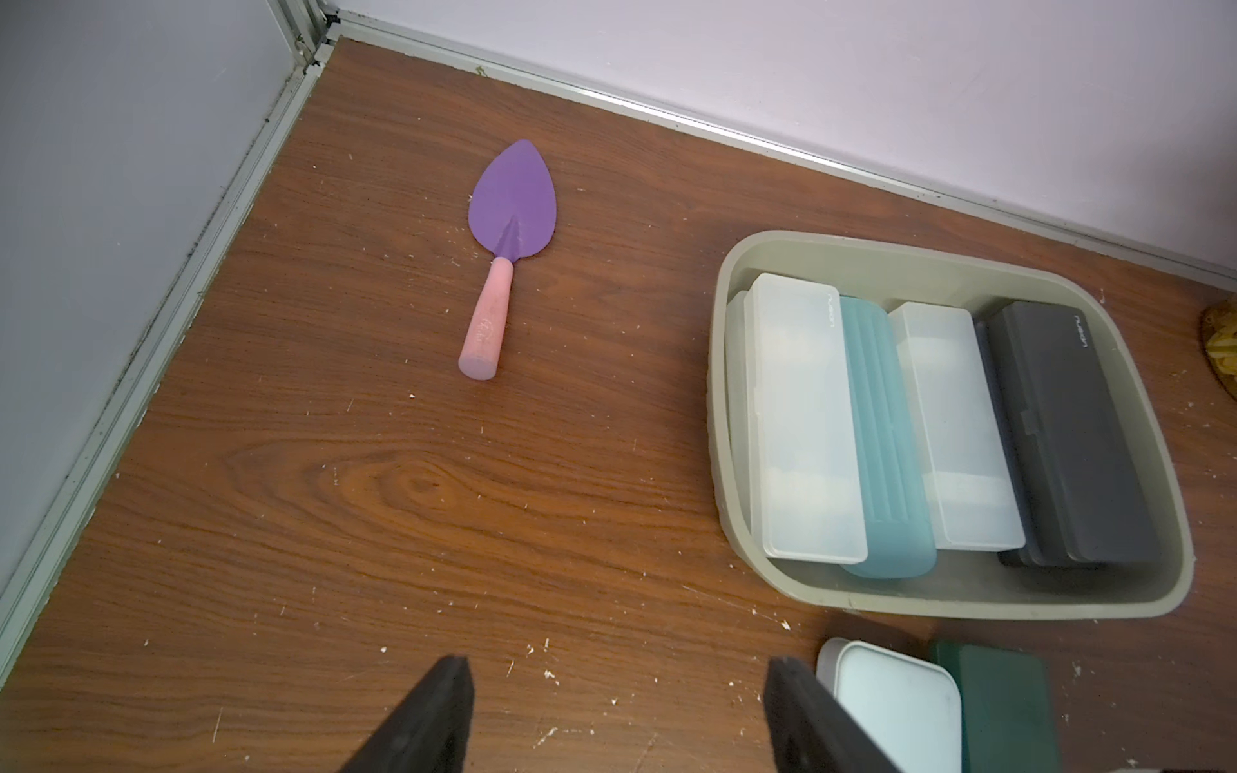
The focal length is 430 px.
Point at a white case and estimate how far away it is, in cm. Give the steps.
Position in the image: (973, 505)
Edges: (929, 304), (982, 550)
Apparent size = √((982 - 929)² + (550 - 304)²) = 252 px
Physical size ≈ 19.6 cm
Distance = focal length · physical size / apparent size = 430 · 19.6 / 252 = 33.4 cm
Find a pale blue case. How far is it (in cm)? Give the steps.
Position in the image: (899, 538)
Edges: (887, 316), (890, 578)
Apparent size = √((890 - 887)² + (578 - 316)²) = 262 px
Physical size ≈ 20.6 cm
Distance = focal length · physical size / apparent size = 430 · 20.6 / 262 = 33.8 cm
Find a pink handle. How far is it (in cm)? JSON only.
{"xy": [479, 358], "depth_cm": 30.5}
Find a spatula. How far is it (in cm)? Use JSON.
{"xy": [513, 210], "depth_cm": 38.4}
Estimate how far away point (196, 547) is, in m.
0.276
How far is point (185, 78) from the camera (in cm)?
32.6
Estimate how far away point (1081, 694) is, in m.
0.335
